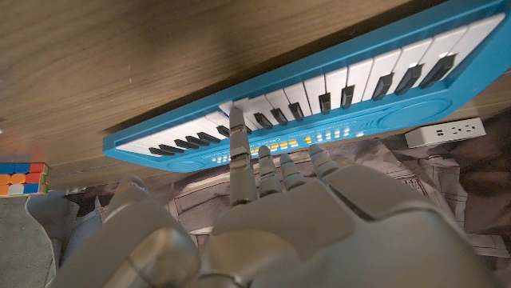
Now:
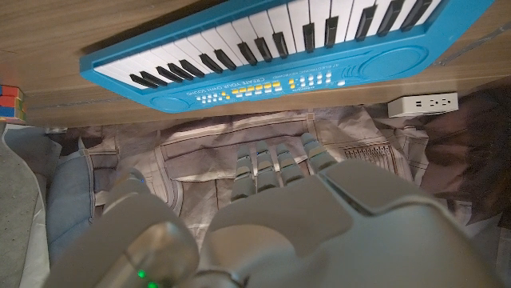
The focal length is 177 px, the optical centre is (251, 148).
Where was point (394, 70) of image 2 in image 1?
[415, 118]
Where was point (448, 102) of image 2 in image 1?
[472, 128]
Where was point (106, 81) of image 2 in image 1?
[126, 155]
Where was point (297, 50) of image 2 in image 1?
[313, 113]
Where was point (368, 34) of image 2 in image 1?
[386, 94]
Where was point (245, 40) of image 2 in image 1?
[261, 111]
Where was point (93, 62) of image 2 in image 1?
[116, 141]
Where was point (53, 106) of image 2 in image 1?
[75, 173]
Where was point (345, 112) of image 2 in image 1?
[360, 146]
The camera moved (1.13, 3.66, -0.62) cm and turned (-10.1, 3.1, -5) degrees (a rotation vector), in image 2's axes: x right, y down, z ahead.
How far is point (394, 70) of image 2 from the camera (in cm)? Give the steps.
Same point in image 1: (415, 118)
Lens distortion: small, but non-square pixels can throw off triangulation
Depth by eye ≈ 22.5 cm
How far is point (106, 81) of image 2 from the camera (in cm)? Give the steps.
Same point in image 1: (126, 155)
Lens distortion: small, but non-square pixels can throw off triangulation
Depth by eye ≈ 25.3 cm
